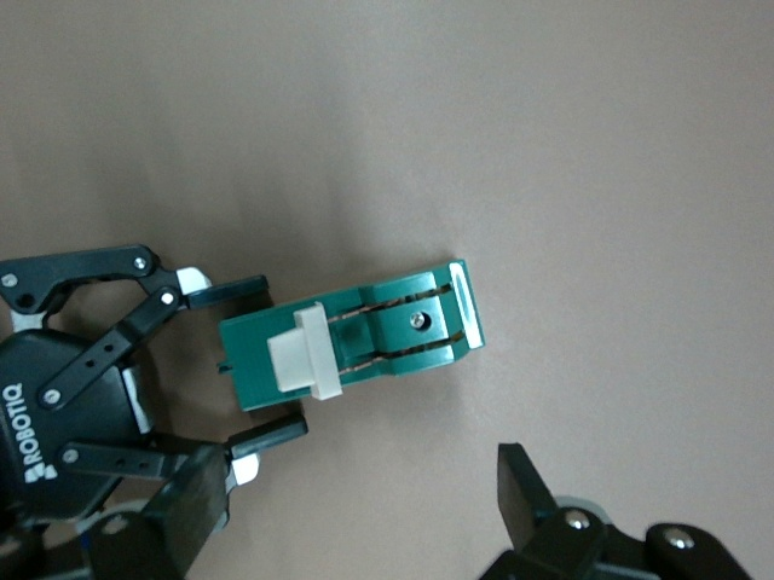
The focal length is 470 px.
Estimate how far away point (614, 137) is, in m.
0.244
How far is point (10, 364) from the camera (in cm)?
18.8
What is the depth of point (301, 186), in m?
0.241
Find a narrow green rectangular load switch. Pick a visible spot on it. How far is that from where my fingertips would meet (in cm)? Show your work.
Where the fingertips would meet: pixel (359, 462), depth ≈ 16.4 cm
Narrow green rectangular load switch: pixel (318, 344), depth ≈ 19.1 cm
Forward = object depth - fingertip depth = 19.1 - 16.4 = 2.7 cm
Right of the fingertips ≈ -1.8 cm
Down from the fingertips ≈ -3.8 cm
Total distance = √(forward² + right² + down²) = √(2.7² + (-1.8)² + (-3.8)²) = 5.0 cm
